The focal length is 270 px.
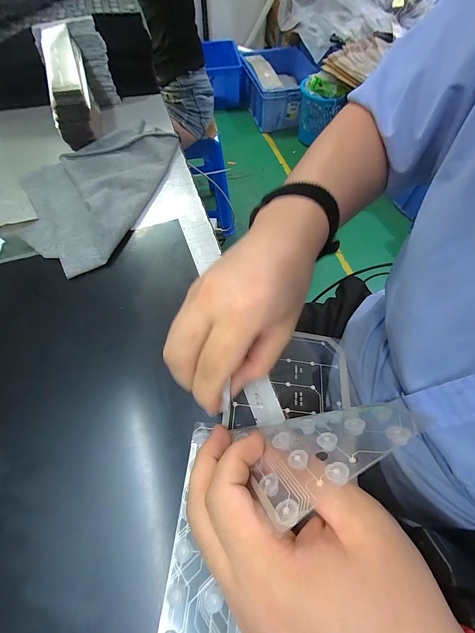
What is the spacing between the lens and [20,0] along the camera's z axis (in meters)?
0.407

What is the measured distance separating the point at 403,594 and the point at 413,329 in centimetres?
16.6

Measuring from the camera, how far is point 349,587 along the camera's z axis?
4.15 inches

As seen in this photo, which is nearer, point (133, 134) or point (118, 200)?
point (118, 200)

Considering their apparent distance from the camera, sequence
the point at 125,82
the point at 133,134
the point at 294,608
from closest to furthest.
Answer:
the point at 294,608 < the point at 133,134 < the point at 125,82

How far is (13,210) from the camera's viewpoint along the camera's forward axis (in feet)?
0.953

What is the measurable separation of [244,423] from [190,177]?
0.274 m

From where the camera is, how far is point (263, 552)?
11.0 cm

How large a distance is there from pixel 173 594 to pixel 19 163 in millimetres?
439

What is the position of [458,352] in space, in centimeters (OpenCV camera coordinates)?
(15.8, 2.6, 19.4)

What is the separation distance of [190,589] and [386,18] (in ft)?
9.341

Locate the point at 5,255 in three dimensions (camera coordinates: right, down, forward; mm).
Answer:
(-219, -58, 257)

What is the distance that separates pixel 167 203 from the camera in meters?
0.295

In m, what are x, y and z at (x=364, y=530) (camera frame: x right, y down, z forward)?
(0.055, 0.093, 0.118)

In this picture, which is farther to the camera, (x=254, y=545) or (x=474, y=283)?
(x=474, y=283)

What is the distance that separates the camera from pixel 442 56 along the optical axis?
197 millimetres

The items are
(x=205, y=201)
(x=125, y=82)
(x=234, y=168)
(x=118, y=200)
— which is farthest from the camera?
(x=234, y=168)

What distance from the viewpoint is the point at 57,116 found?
29.3 centimetres

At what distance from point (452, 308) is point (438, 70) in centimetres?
17.4

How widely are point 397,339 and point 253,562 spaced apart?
7.57 inches

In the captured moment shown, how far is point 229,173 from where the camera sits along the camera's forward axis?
1693 millimetres

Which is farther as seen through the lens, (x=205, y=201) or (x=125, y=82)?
(x=205, y=201)

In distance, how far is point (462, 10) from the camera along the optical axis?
7.36 inches
